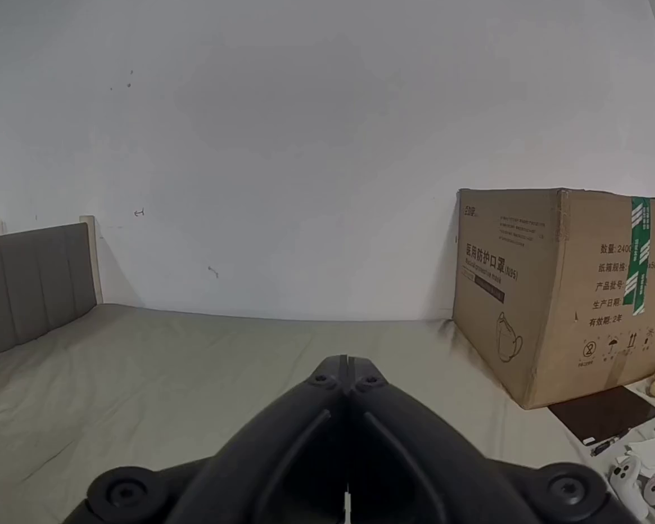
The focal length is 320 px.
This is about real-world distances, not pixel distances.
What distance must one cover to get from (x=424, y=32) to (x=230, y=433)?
4.525 feet

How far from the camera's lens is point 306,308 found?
1.20 m

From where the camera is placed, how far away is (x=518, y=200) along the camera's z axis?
67.3 centimetres

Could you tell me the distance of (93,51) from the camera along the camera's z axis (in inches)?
39.99

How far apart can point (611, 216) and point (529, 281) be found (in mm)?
241

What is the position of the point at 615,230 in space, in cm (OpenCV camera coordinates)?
(61.4, -4.7, 49.6)

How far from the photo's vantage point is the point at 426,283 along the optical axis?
45.88 inches

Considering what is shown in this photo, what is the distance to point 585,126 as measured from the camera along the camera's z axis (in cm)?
97.5

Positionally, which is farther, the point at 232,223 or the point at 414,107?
the point at 232,223

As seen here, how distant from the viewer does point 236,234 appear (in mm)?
1161

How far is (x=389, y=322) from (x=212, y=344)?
2.037 ft

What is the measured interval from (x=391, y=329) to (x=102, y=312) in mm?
1165

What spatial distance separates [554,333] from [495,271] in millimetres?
288

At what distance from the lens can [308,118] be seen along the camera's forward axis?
106.0 centimetres

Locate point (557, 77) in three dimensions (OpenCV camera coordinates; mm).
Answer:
(956, -741, 942)

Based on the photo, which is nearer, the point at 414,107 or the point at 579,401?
the point at 579,401

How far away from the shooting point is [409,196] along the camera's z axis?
110.2cm

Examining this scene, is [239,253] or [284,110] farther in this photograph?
[239,253]

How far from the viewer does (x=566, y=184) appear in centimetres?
103.6

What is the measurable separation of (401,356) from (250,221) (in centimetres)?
70.1

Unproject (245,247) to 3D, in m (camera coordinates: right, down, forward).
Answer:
(-0.306, -0.052, 1.168)
